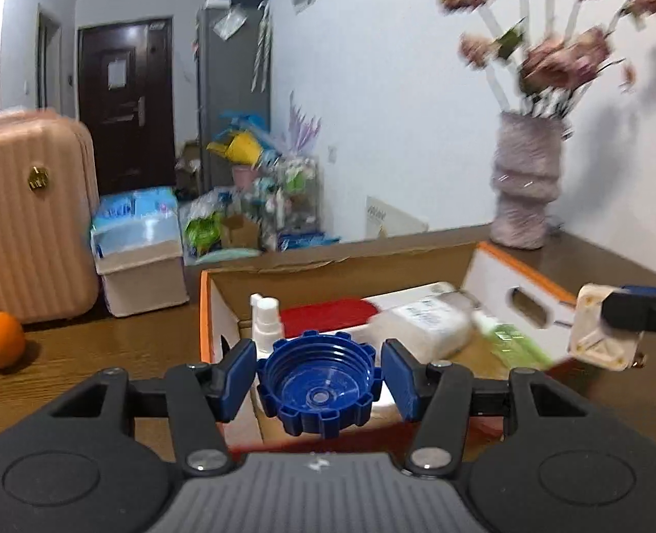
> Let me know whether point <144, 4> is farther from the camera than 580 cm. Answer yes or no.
No.
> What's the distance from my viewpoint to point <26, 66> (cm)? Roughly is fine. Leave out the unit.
199
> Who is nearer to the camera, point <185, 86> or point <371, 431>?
point <371, 431>
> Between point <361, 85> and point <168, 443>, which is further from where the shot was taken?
point <361, 85>
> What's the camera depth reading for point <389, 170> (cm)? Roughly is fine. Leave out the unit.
145
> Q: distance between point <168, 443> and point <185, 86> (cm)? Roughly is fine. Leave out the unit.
462
